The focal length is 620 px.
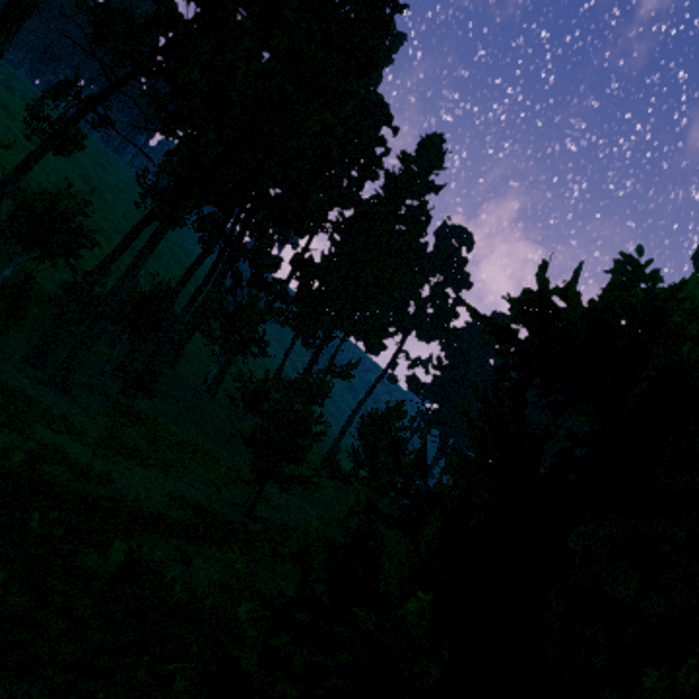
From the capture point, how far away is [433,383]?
7577 cm

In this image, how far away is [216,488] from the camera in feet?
108

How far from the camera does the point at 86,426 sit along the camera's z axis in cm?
2948

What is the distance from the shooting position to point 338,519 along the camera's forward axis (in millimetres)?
1514

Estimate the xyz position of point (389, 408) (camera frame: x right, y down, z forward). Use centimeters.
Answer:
(305, 415, 4459)

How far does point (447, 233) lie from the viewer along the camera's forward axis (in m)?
69.7

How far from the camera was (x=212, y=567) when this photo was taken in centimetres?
1250

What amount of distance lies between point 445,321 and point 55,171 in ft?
156

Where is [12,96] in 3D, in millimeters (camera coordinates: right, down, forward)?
(-41944, -32415, 84462)

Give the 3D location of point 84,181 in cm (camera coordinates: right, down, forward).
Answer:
(-3228, -2116, 8230)

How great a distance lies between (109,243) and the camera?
7488 cm

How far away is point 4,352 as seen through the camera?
34284mm

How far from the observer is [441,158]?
6313 cm

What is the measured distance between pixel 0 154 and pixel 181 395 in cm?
3273

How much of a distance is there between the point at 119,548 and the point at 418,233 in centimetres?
5509
